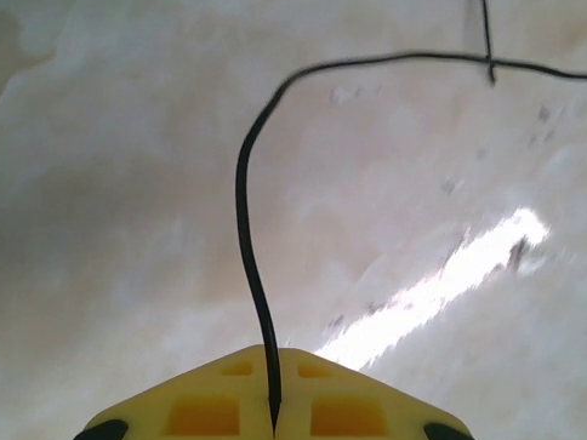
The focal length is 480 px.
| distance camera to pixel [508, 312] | 7.5 in |
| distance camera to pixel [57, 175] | 6.6 in |
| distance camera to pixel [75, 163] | 6.6 in |
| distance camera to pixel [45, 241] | 6.7 in |
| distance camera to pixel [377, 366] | 7.4 in |
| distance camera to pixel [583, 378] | 7.8 in |
